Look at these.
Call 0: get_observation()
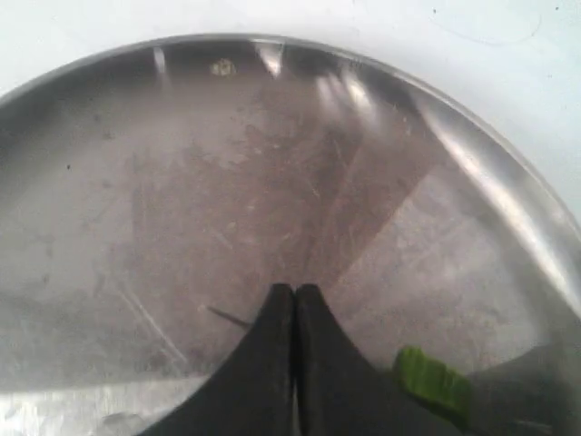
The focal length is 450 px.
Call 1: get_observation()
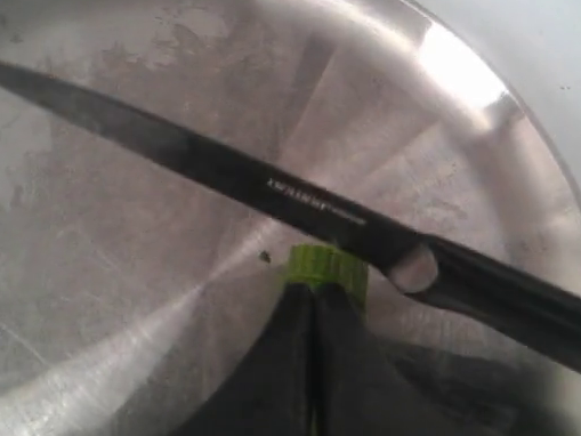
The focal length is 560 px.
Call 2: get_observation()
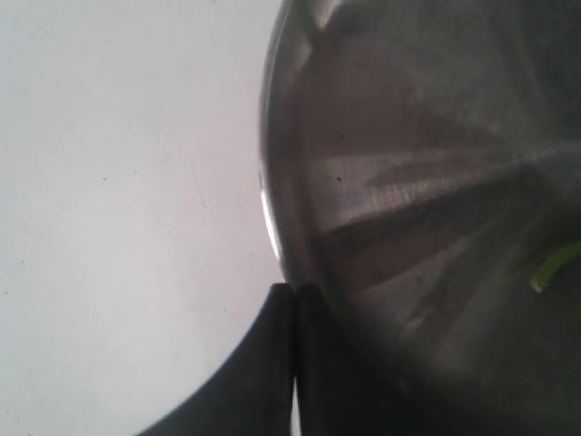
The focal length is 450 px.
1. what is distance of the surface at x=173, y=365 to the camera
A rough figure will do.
19 cm
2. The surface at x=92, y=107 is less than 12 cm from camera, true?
no
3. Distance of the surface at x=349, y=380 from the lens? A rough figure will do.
7 cm
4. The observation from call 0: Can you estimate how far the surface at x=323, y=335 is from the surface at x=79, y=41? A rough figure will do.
17 cm
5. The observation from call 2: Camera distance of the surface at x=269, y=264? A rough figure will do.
19 cm
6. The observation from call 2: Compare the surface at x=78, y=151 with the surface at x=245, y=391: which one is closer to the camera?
the surface at x=245, y=391
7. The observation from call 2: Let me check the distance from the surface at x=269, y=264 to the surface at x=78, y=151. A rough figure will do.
9 cm
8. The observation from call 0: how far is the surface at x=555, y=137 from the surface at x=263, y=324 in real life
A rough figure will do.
17 cm
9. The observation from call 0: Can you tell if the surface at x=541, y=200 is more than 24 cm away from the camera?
no
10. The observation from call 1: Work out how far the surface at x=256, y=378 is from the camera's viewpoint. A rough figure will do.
8 cm
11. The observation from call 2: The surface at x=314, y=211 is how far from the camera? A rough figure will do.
19 cm
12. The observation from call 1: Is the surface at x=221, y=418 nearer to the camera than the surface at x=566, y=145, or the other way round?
the surface at x=221, y=418
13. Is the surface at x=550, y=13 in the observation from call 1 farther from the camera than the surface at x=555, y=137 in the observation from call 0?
yes
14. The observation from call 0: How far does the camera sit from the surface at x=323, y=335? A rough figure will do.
9 cm
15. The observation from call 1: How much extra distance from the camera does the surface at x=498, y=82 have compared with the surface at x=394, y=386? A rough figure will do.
13 cm
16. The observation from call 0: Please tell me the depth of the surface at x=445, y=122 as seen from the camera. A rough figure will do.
19 cm
